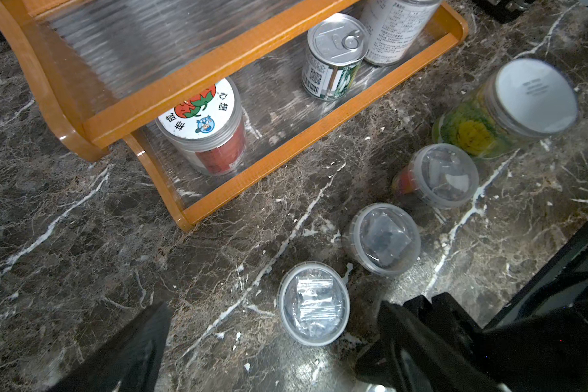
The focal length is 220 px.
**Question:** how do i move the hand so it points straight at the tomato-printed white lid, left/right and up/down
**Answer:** 6.5 centimeters left, 3.8 centimeters up

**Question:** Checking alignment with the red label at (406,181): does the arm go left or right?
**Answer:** right

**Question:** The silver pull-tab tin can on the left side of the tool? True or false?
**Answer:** false

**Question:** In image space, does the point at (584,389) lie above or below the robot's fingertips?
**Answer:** below

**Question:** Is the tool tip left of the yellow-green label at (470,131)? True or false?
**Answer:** true

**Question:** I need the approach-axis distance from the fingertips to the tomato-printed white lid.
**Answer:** 14.1 centimeters

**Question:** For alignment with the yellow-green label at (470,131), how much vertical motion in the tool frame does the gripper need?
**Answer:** 2.4 centimeters up

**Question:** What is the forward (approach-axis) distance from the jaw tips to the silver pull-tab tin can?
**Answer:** 23.8 centimeters

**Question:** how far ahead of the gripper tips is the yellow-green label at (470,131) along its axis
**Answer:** 20.5 centimeters

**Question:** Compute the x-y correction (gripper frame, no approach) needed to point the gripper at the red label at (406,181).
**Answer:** 15.6 centimeters right, 2.4 centimeters down

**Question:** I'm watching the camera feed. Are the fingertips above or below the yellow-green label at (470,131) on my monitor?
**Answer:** below

